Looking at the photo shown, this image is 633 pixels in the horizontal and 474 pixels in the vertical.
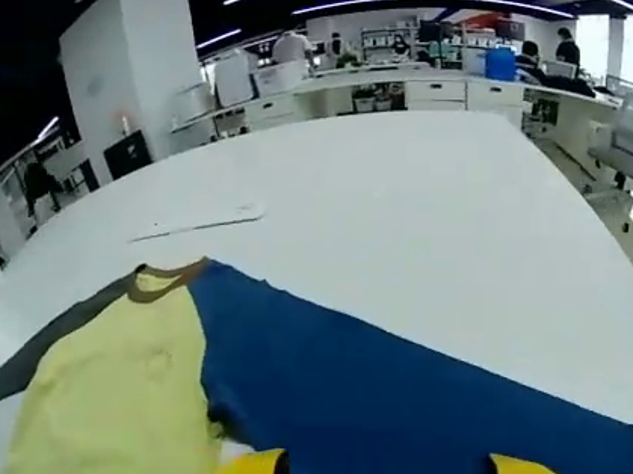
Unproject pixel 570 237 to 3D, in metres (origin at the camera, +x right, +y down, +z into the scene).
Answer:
(0.271, -0.014, 0.268)

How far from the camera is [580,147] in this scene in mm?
2100

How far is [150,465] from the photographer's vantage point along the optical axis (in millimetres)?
161

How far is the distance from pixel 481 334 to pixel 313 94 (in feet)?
8.63

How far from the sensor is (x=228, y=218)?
466 millimetres

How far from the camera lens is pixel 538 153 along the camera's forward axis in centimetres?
47.0

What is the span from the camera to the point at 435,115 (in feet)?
2.46

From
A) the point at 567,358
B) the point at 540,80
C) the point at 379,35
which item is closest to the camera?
the point at 567,358

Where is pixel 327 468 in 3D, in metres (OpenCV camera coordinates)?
(0.001, 0.123, 0.139)

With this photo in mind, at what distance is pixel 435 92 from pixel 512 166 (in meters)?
1.76

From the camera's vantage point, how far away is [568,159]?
2.30 meters

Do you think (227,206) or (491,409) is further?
(227,206)

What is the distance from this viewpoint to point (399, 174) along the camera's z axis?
1.511 ft

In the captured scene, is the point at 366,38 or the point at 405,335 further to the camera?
the point at 366,38

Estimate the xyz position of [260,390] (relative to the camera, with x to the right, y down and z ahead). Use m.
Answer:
(-0.040, 0.099, 0.192)

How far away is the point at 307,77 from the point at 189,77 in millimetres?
1341

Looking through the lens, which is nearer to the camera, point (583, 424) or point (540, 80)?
point (583, 424)

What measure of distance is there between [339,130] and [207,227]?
0.42 meters

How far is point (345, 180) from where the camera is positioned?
18.69 inches

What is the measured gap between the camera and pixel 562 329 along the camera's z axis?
0.18 m

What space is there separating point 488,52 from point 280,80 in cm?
147.8

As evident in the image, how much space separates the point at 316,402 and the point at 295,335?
0.06 m

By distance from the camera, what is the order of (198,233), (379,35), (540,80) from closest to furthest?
(198,233)
(540,80)
(379,35)
